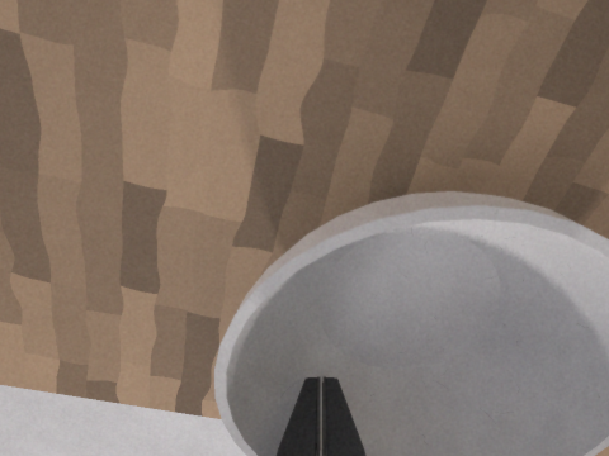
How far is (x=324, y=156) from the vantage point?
0.121 metres

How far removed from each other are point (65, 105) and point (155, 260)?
0.052 meters

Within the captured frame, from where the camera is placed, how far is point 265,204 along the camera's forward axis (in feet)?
0.426

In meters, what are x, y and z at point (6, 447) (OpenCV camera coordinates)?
(-0.137, 0.101, 0.197)

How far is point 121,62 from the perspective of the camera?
0.365 feet

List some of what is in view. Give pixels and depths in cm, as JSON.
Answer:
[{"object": "bowl", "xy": [449, 345], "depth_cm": 15.1}]

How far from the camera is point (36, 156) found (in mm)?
125

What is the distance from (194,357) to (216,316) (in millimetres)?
24

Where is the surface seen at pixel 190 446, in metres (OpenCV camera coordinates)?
(-0.052, 0.101, 0.194)

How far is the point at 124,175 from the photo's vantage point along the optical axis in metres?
0.127

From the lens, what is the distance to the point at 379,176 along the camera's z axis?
12.4cm

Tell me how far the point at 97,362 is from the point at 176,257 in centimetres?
6.3

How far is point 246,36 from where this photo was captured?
0.351 ft

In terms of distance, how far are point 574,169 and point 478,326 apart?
2.36 inches

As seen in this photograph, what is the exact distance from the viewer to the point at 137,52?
0.110m
